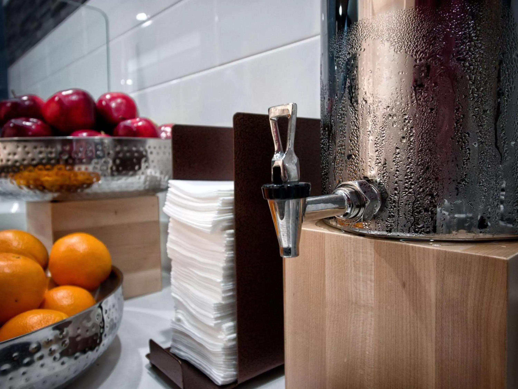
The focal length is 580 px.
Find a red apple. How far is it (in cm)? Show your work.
Position in the image: (70, 111)
Edges: (43, 112), (95, 110)
Span in pixels = √((95 − 43)² + (112 − 110)²) = 52 px
Real span ≈ 7.1 cm
Distance from the camera = focal length × real span ÷ span in pixels = 580 × 7.1 ÷ 52 = 79.2 cm
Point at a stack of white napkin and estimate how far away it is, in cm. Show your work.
Position in the image: (202, 276)
Edges: (196, 181), (216, 383)
Span in pixels = √((216 − 196)² + (383 − 181)²) = 203 px
Real span ≈ 20.7 cm
Distance from the camera = focal length × real span ÷ span in pixels = 580 × 20.7 ÷ 203 = 59.1 cm
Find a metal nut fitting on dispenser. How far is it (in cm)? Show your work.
Position in the image: (364, 198)
Edges: (355, 181), (373, 217)
Span in pixels = √((373 − 355)² + (217 − 181)²) = 40 px
Real span ≈ 3.3 cm
Distance from the camera = focal length × real span ÷ span in pixels = 580 × 3.3 ÷ 40 = 47.9 cm
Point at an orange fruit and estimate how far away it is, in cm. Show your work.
Position in the image: (80, 261)
Edges: (49, 256), (111, 265)
Span in pixels = √((111 − 49)² + (265 − 256)²) = 63 px
Real span ≈ 7.4 cm
Distance from the camera = focal length × real span ÷ span in pixels = 580 × 7.4 ÷ 63 = 68.1 cm
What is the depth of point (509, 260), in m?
0.42
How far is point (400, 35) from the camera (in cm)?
46.0
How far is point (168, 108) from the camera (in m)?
1.02
